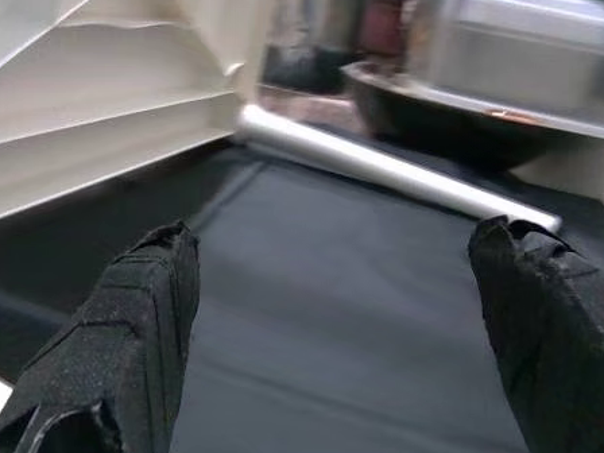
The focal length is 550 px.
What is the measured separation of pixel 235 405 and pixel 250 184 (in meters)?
0.325

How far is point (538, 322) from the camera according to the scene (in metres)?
0.081

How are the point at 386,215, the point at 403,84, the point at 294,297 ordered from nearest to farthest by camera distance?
1. the point at 294,297
2. the point at 386,215
3. the point at 403,84

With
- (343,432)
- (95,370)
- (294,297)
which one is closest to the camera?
(95,370)

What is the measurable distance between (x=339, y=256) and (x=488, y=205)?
9.34 inches

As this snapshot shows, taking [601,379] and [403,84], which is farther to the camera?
[403,84]

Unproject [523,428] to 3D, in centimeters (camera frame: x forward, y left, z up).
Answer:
(8.6, -3.4, -3.1)

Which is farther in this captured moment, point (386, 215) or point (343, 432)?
point (386, 215)

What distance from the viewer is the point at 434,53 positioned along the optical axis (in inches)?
31.20

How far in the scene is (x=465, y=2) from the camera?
715 millimetres

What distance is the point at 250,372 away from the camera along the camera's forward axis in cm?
31.7

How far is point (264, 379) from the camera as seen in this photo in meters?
0.315

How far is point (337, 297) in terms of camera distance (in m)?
0.409

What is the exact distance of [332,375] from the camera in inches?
12.92

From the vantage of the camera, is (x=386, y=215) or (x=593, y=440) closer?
(x=593, y=440)

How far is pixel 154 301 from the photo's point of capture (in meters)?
0.077

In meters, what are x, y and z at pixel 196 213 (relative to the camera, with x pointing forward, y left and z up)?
(0.493, 0.097, 0.012)

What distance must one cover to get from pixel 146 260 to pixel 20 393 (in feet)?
0.087

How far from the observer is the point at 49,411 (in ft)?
0.196

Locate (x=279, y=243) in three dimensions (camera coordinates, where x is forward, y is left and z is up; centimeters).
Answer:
(47.5, 2.0, -1.4)

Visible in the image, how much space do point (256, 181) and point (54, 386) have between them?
538 millimetres

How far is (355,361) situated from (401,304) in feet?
0.290
